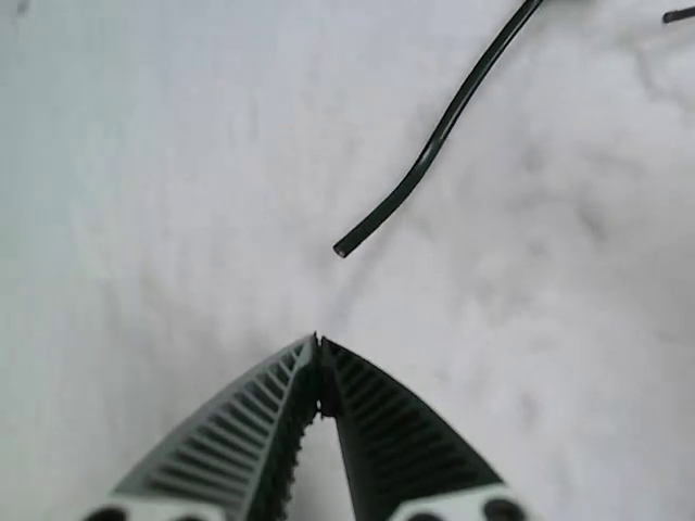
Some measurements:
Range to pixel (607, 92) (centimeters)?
14.2
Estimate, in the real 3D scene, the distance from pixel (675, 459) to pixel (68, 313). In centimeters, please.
19.2
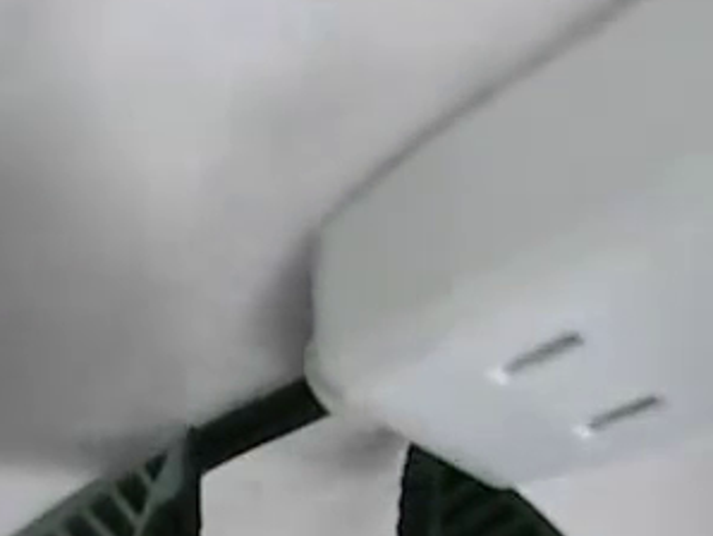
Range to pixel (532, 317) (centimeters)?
8.2
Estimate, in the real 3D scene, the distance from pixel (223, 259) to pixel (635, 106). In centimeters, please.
3.6
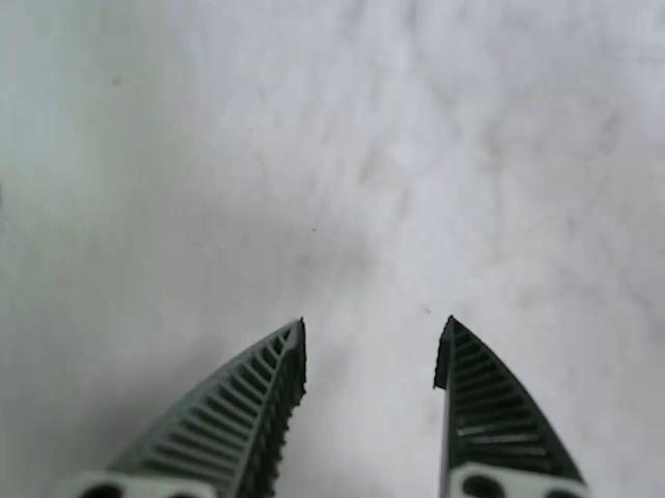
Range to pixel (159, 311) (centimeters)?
15.3
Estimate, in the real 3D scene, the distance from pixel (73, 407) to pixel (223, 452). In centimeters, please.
10.3
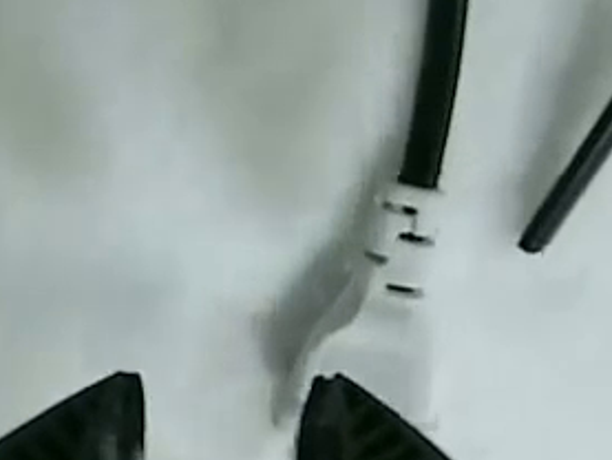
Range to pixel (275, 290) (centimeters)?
14.8
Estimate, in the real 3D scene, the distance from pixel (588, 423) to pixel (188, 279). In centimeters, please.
6.7
